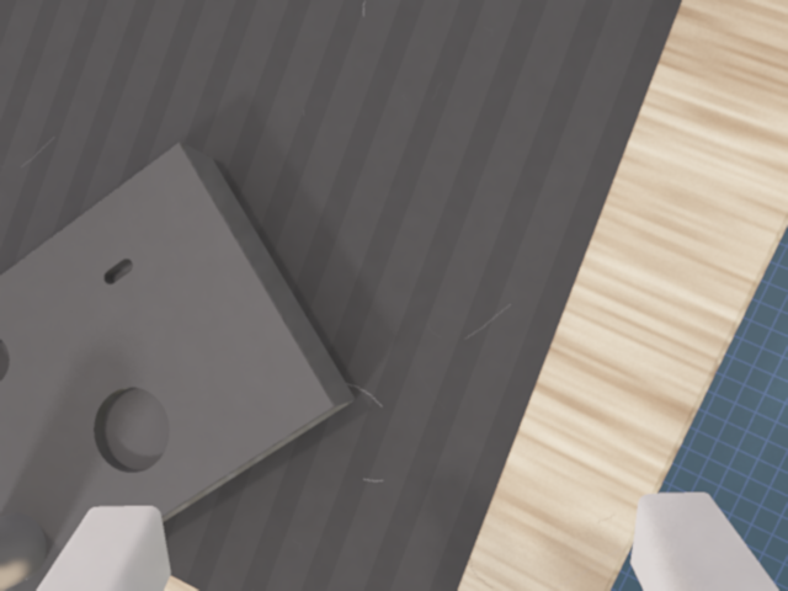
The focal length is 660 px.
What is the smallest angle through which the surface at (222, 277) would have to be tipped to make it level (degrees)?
0
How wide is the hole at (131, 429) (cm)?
2.7
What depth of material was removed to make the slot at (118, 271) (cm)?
0.4
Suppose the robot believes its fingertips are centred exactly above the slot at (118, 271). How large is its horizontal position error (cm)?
12.2
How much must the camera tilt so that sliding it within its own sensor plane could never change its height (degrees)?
13
